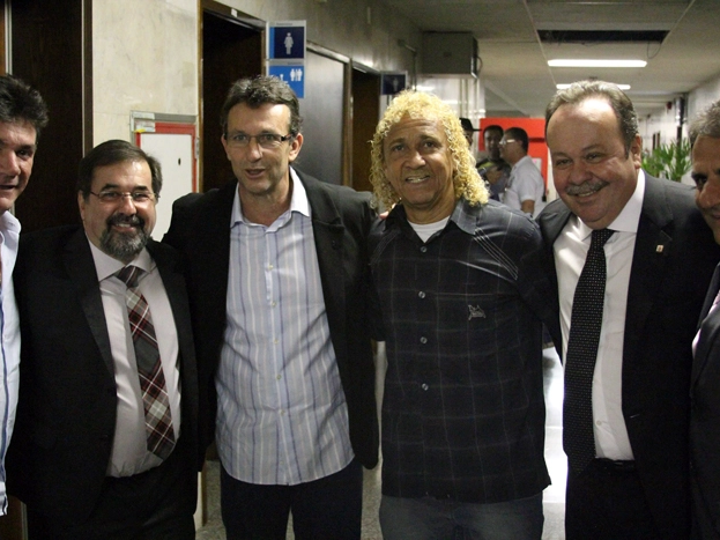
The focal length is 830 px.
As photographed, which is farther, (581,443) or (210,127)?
(210,127)

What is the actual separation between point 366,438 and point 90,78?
5.14ft

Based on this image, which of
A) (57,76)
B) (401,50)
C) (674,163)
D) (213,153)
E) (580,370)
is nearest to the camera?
(580,370)

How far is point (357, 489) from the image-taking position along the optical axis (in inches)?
96.7

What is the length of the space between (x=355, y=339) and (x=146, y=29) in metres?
1.58

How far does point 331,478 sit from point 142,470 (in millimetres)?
531

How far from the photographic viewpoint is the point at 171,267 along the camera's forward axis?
7.73ft

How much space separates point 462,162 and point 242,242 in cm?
67

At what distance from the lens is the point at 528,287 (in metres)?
2.18

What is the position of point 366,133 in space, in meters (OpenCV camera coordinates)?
(0.06, -1.25, 7.62)

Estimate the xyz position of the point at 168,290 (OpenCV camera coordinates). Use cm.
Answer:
(-53, 6, 231)

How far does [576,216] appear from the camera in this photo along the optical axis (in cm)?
225

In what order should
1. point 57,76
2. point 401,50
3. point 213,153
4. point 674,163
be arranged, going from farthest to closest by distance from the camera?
point 674,163, point 401,50, point 213,153, point 57,76

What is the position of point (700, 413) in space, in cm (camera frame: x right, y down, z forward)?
(75, 32, 183)

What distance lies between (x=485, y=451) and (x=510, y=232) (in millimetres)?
575

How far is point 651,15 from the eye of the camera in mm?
8450

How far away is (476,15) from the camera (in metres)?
8.58

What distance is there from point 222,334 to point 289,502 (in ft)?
1.74

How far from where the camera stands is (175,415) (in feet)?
7.34

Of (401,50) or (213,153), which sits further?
(401,50)

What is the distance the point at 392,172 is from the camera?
7.40ft

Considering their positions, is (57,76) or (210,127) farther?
(210,127)

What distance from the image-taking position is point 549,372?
645 cm
